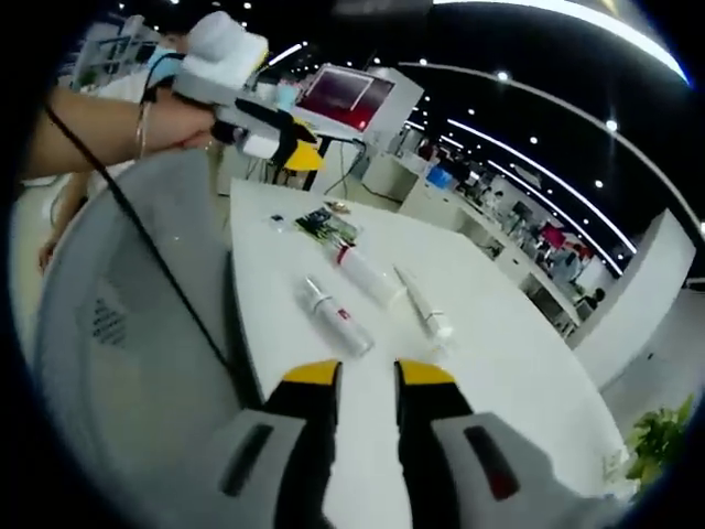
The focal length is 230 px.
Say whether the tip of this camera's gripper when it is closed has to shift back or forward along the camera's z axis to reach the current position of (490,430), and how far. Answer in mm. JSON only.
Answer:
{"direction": "back", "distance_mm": 79}

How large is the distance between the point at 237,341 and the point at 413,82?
547.5 cm

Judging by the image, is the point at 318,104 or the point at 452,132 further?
the point at 452,132

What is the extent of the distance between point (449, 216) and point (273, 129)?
285.9 cm

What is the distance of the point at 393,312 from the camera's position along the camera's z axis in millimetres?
372

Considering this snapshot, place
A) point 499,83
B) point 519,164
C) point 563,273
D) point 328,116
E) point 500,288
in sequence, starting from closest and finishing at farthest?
point 328,116
point 500,288
point 499,83
point 563,273
point 519,164

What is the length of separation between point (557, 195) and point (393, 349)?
5.888m

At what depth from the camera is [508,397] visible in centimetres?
31.1

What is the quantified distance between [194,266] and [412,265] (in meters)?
0.459

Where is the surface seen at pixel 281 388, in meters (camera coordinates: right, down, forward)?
(-0.033, 0.052, 0.078)

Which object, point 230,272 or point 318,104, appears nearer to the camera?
point 230,272

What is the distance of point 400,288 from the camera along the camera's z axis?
1.202 ft

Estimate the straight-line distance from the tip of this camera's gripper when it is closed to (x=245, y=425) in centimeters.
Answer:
9.1

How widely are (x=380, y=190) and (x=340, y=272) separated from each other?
3732 mm

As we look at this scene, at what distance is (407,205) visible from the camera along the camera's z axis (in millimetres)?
3250

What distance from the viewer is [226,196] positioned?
5.485 ft

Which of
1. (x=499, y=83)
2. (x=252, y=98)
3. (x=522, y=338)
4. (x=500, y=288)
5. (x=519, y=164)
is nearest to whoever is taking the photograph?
(x=252, y=98)

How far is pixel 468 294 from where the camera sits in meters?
0.581

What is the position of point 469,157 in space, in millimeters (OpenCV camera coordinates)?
(2667, -2599, 5042)

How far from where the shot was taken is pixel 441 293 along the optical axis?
50.7cm

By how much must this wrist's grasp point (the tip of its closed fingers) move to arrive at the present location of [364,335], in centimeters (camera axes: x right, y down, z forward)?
(-1.2, 3.5, 13.6)

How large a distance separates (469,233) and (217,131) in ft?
11.528

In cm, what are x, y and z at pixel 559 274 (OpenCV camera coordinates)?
(316.0, 25.9, 277.1)

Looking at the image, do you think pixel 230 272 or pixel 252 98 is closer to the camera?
pixel 252 98

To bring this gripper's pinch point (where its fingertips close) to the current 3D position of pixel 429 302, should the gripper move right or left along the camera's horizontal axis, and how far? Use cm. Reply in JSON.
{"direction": "right", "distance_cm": 10.4}

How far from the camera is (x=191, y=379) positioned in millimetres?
143

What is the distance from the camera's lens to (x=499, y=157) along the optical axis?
182.98 inches
